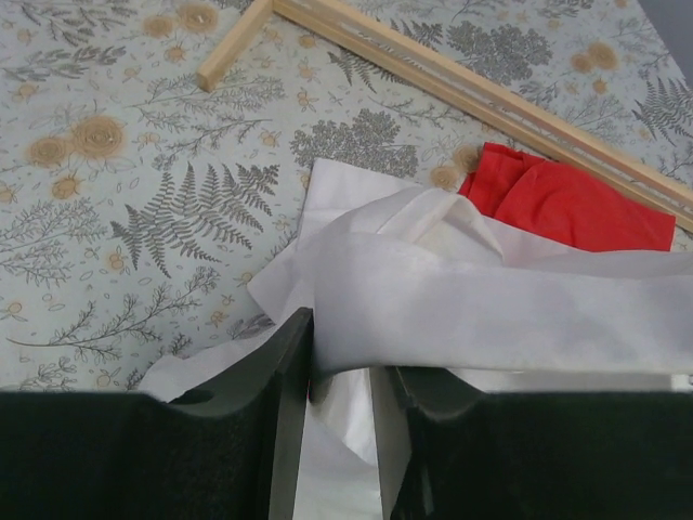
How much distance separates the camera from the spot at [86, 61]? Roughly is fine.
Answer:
40 centimeters.
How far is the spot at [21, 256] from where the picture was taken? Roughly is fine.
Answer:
Close to 33 centimeters.
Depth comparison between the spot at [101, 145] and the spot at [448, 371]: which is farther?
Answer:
Probably the spot at [101, 145].
